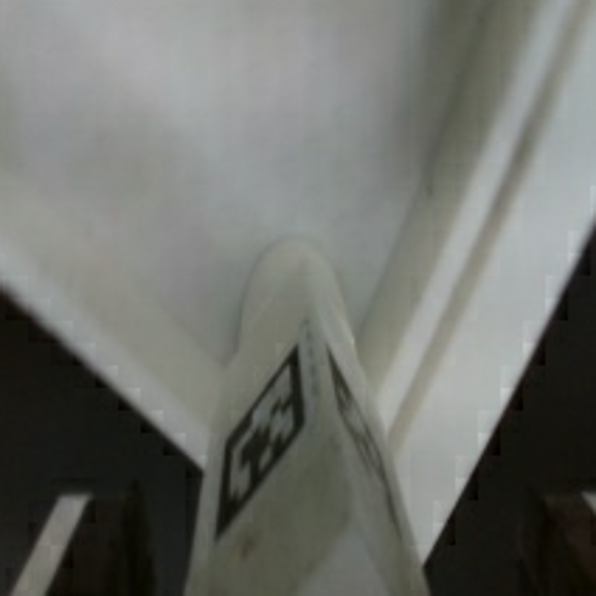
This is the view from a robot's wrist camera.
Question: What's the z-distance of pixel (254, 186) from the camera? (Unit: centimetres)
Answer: Depth: 13.8cm.

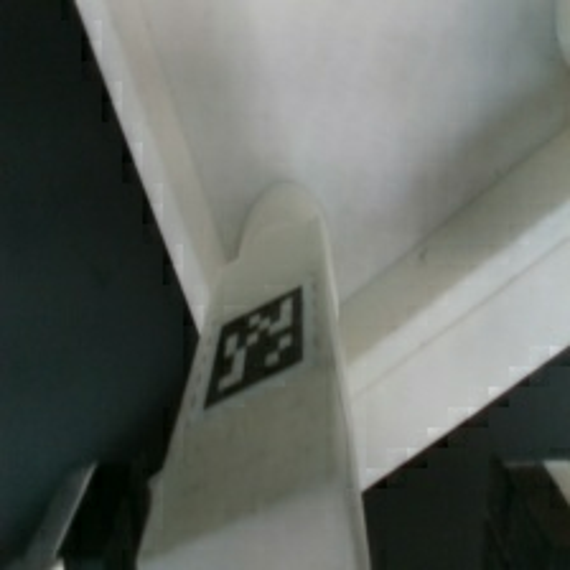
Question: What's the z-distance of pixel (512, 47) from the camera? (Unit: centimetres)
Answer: Depth: 13.4cm.

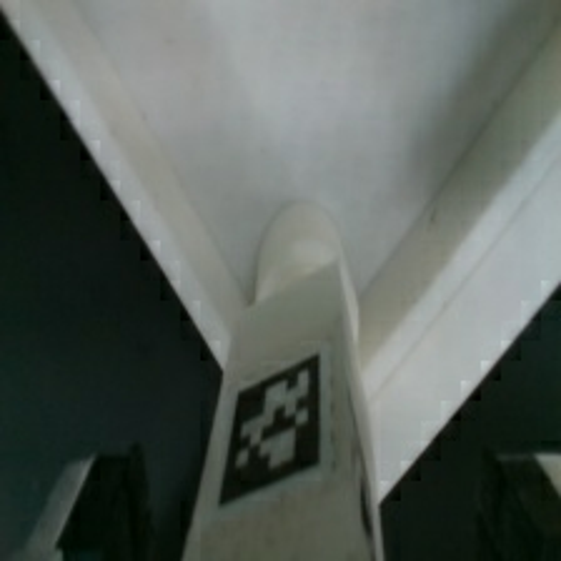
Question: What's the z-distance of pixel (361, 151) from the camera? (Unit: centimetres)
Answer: Depth: 14.4cm.

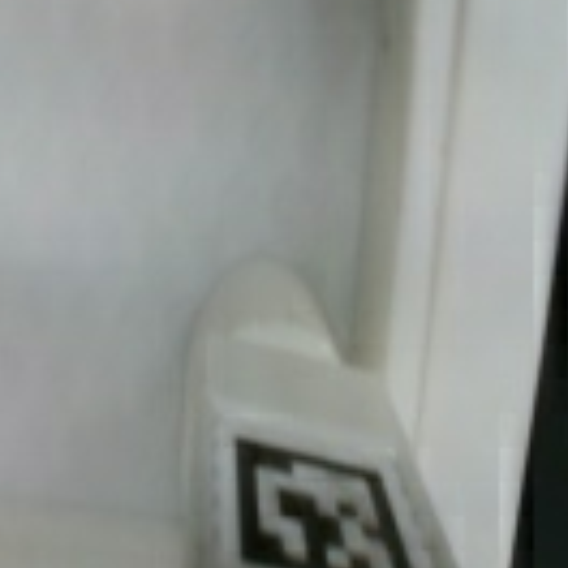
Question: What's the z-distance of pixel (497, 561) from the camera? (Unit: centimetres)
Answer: Depth: 13.1cm.

